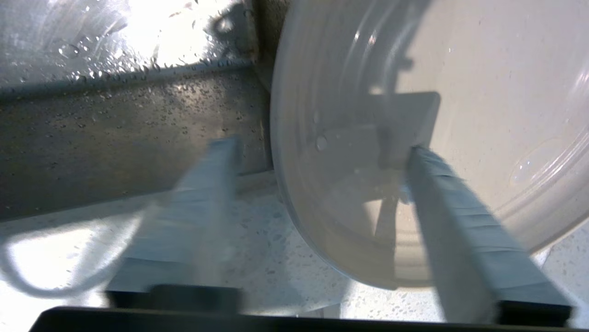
Need depth of pixel (240, 208) from the camera. Report lengths in m. Digits only.
0.153
